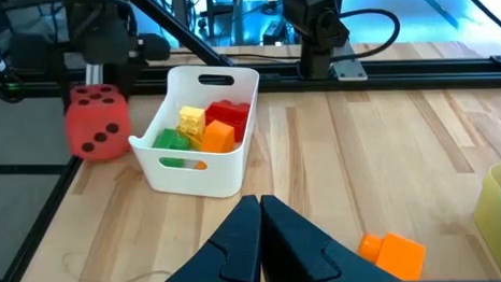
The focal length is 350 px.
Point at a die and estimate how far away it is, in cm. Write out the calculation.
Location: (98, 123)
Edges: (97, 85), (97, 159)
Apparent size = 159 - 85 = 74 px
Real size ≈ 10.2 cm
Distance from the camera = focal length * real size / apparent size = 350 * 10.2 / 74 = 48.2 cm
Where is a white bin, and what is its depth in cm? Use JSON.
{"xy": [215, 182], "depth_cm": 42.0}
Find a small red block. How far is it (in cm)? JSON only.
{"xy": [229, 113], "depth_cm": 51.0}
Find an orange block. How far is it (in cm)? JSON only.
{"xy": [395, 253], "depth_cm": 33.6}
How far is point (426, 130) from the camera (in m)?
0.52
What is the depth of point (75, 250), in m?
0.39
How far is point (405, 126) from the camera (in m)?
0.53
